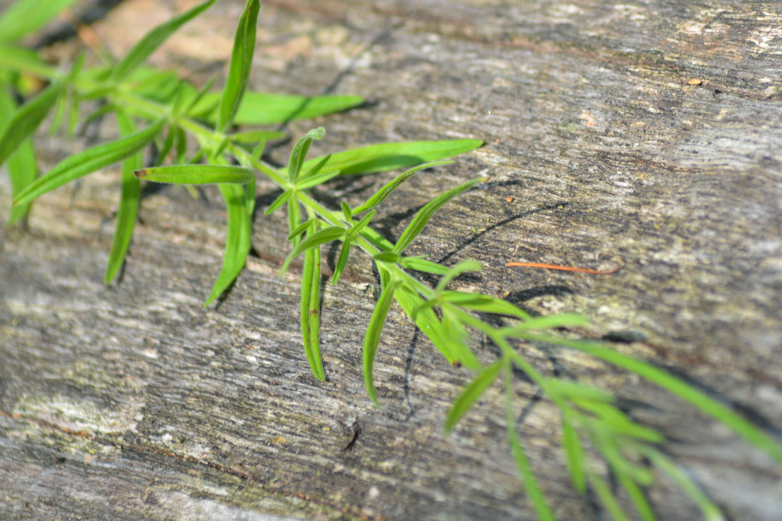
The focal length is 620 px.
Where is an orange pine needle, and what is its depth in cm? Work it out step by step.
Position in the image: (564, 268)
Opposite edges: (506, 263), (617, 271)
Apparent size = √((617 - 506)² + (271 - 263)²) = 111 px
Actual size ≈ 1.9 cm
Depth = focal length · actual size / apparent size = 620 · 1.9 / 111 = 10.6 cm
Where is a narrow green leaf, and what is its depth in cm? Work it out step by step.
Position in the image: (393, 156)
Opposite edges: (280, 170), (482, 144)
Apparent size = √((482 - 280)² + (170 - 144)²) = 204 px
Actual size ≈ 4.2 cm
Depth = focal length · actual size / apparent size = 620 · 4.2 / 204 = 12.8 cm
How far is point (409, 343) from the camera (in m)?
0.11
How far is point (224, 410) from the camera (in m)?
0.11
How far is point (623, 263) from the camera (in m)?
0.10
